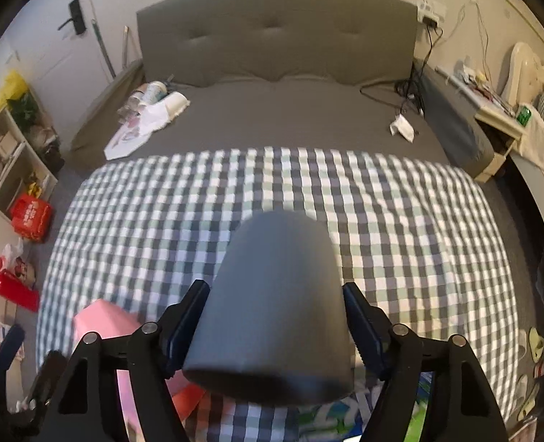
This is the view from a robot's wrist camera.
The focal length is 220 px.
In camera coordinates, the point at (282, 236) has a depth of 11.1 cm.
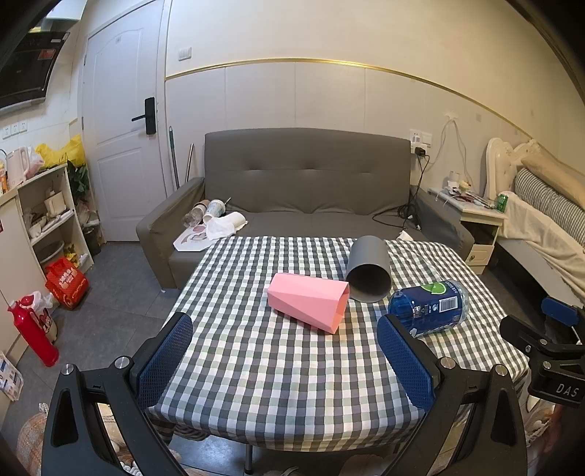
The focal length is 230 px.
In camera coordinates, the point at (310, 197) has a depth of 114.8 cm.
